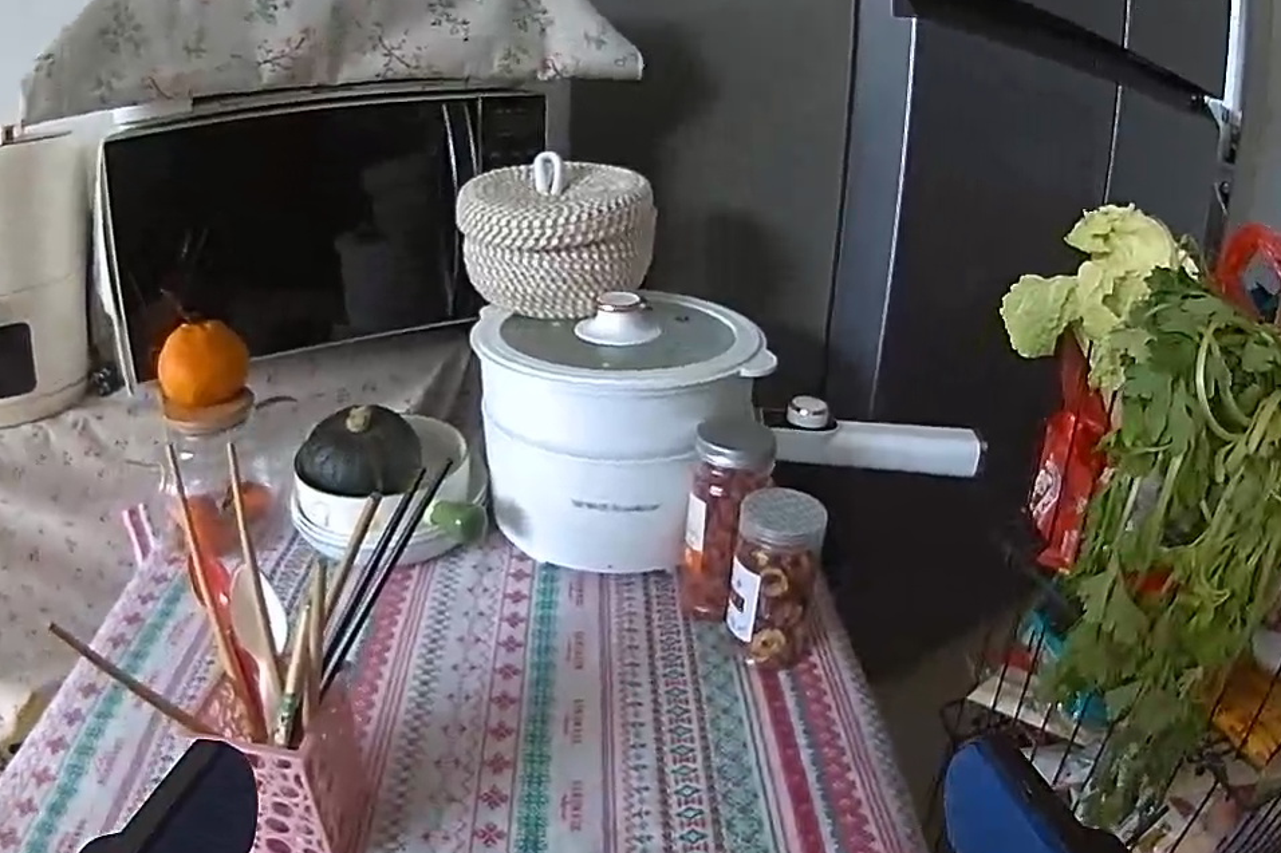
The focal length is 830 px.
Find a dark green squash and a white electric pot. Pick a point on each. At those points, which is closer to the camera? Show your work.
Dark green squash: pixel (358, 451), depth ≈ 64.0 cm
White electric pot: pixel (596, 409), depth ≈ 57.5 cm
Depths: 57.5 < 64.0
Answer: white electric pot
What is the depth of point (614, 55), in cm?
72.0
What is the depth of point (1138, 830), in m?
0.429
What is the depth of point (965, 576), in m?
0.997
